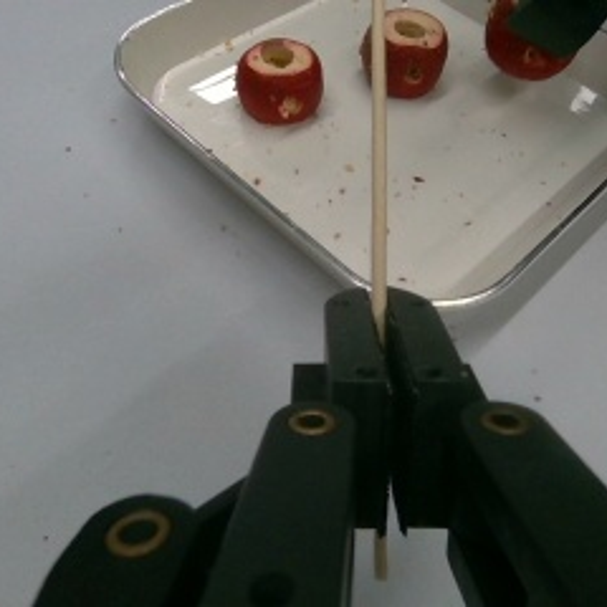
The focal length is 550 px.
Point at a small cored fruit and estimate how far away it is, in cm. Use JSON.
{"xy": [282, 72], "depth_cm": 17.2}
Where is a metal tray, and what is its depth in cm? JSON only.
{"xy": [519, 158], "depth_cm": 18.6}
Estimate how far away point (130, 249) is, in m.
0.159
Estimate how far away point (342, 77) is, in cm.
20.2
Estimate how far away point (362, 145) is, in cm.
18.3
